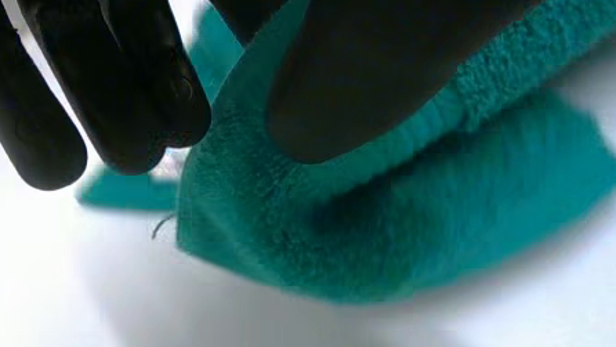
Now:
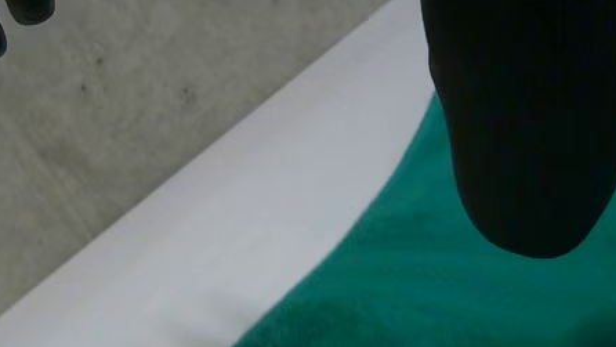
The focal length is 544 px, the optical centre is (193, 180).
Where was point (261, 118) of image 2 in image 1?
out of view
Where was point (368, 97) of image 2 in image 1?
out of view
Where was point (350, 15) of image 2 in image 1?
out of view
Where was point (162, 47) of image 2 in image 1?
out of view
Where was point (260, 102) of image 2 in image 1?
out of view
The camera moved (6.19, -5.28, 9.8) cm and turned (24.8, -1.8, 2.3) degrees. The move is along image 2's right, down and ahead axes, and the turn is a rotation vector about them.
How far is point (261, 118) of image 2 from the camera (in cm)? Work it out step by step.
Match in image 1: out of view, so can't triangulate
Estimated depth ≈ 70.9 cm
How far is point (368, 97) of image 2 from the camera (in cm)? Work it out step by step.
Match in image 1: out of view, so can't triangulate
Estimated depth ≈ 59.5 cm
